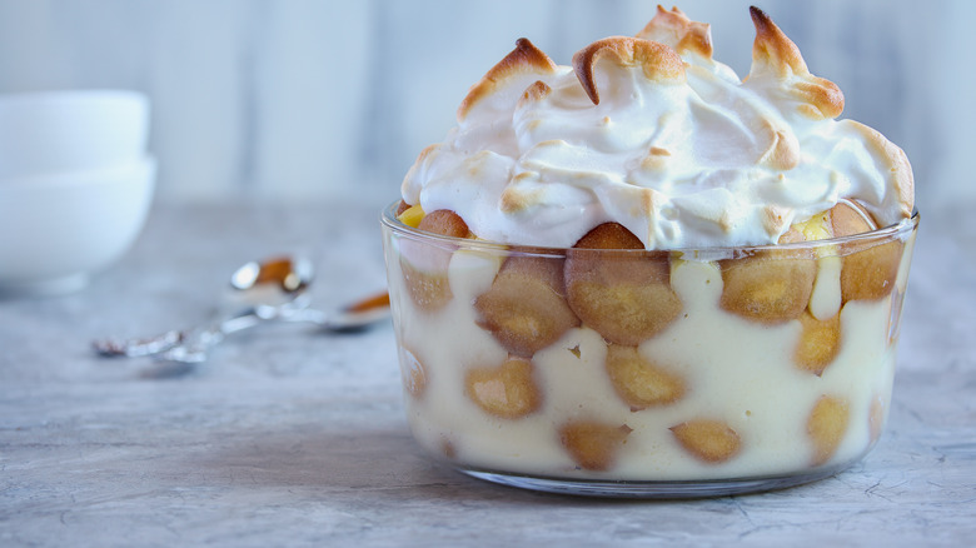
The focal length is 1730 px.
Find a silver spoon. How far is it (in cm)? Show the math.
Pixel: (253, 309)
Endpoints: (95, 349), (386, 294)
Size in pixels = √((386 - 95)² + (349 - 294)²) = 296 px
True size ≈ 15.0 cm
Depth = focal length × true size / size in pixels = 1730 × 15.0 / 296 = 87.7 cm
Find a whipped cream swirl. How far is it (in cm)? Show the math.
Pixel: (657, 147)
Endpoints: (421, 154), (890, 143)
Size in pixels = √((890 - 421)² + (154 - 143)²) = 469 px
True size ≈ 15.5 cm
Depth = focal length × true size / size in pixels = 1730 × 15.5 / 469 = 57.2 cm
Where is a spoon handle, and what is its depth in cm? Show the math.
Pixel: (178, 340)
Endpoints: (99, 354), (263, 319)
Size in pixels = √((263 - 99)² + (354 - 319)²) = 168 px
True size ≈ 7.9 cm
Depth = focal length × true size / size in pixels = 1730 × 7.9 / 168 = 81.4 cm
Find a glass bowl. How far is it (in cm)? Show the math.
Pixel: (648, 358)
Endpoints: (401, 358), (892, 362)
Size in pixels = √((892 - 401)² + (362 - 358)²) = 491 px
True size ≈ 15.9 cm
Depth = focal length × true size / size in pixels = 1730 × 15.9 / 491 = 56.0 cm
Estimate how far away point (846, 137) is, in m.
0.58
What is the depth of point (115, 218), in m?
0.99
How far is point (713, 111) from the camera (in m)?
0.58
